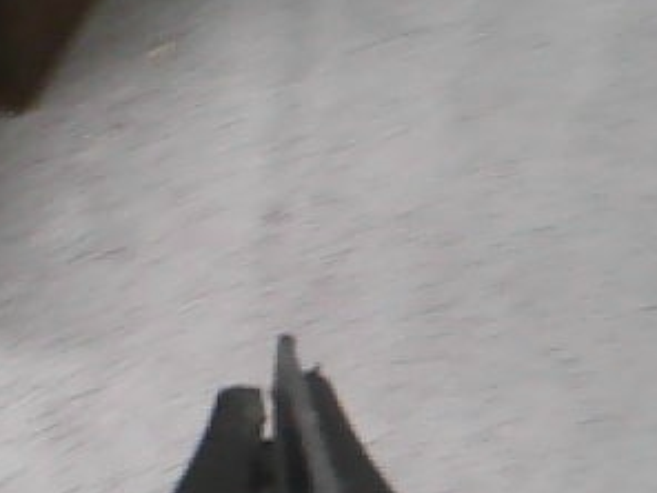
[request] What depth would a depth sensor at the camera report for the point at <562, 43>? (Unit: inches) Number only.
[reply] 20
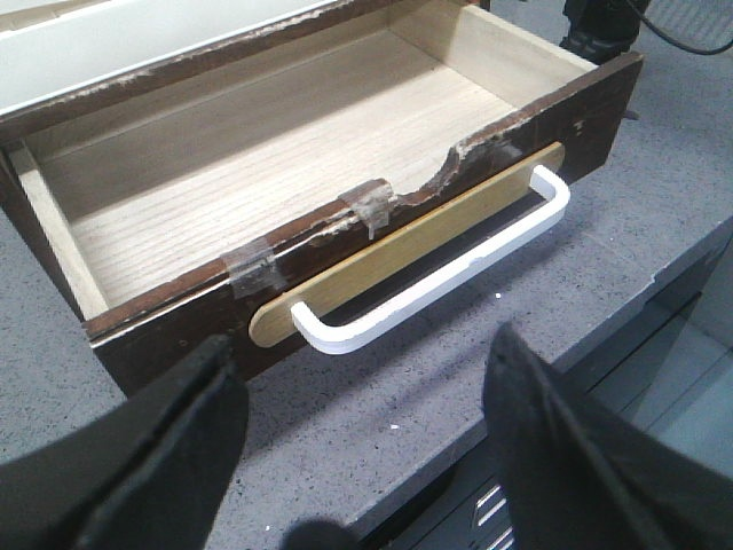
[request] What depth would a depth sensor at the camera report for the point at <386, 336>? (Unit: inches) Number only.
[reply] 17
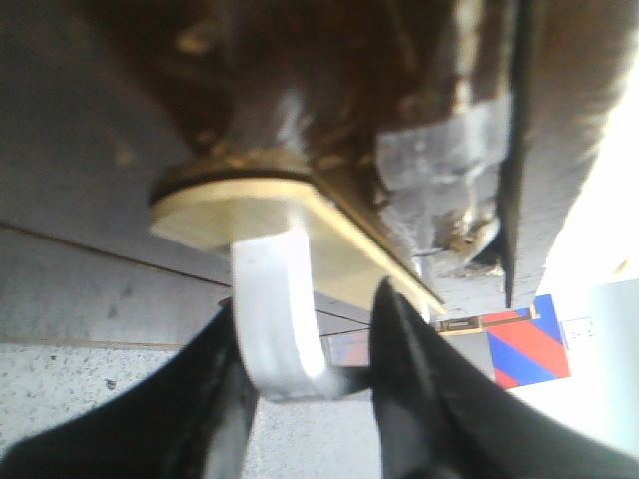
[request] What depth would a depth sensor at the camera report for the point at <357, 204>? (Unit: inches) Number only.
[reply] 4
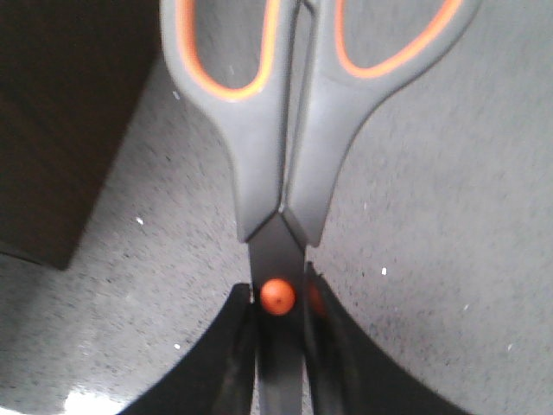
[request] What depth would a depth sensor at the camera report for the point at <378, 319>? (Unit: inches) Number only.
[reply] 14
